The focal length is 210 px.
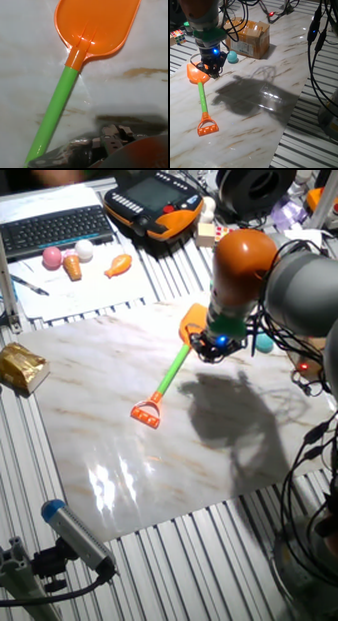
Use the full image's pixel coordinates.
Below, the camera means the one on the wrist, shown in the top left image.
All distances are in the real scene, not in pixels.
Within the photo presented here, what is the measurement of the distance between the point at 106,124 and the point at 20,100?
0.132 m

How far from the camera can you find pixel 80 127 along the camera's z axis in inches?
12.21

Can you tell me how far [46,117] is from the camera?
286 mm

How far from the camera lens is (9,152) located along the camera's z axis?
311mm

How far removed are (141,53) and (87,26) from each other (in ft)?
0.282

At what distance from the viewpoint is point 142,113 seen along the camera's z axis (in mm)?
309

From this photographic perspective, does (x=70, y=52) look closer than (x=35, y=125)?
Yes

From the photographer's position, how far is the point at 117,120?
309 mm

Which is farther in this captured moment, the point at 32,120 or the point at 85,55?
the point at 32,120

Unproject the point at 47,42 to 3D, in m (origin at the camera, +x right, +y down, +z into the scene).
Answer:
(-0.053, -0.062, 0.311)

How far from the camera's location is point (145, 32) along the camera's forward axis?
309 mm

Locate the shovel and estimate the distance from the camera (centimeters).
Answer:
(83, 51), 28.1 centimeters

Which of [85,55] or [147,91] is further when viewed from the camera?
[147,91]

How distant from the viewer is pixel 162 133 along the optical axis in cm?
30.8

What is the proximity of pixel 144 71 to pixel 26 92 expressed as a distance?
176 mm

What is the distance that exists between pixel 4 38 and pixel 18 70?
5.0cm

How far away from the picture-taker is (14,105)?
12.27 inches

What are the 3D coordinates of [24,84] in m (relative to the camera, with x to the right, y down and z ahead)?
(-0.088, 0.001, 0.312)
